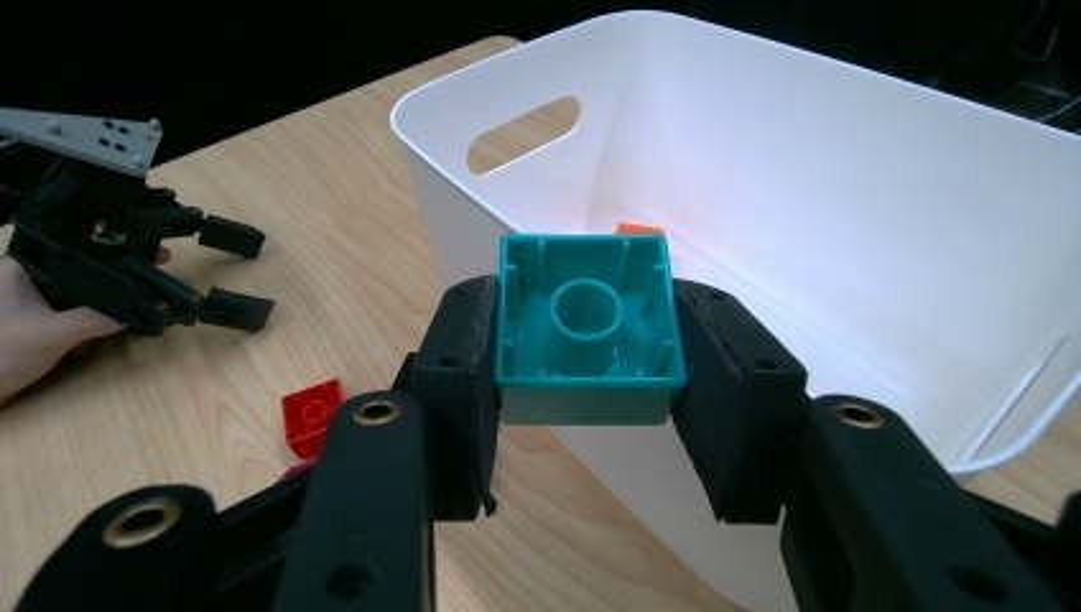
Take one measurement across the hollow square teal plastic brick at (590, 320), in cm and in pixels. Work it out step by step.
True span: about 3.7 cm
Opposite edges: (590, 235), (590, 422)
Span in the image = 422 - 235 = 187 px
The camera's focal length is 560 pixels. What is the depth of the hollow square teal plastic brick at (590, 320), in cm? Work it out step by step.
Depth = focal length * true span / span in the image = 560 * 3.7 / 187 = 11.1 cm
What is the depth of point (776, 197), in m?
0.308
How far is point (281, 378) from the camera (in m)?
0.337
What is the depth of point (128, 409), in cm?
32.9
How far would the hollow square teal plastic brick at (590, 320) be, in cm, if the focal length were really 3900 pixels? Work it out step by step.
Depth = focal length * true span / span in the image = 3900 * 3.7 / 187 = 77.2 cm
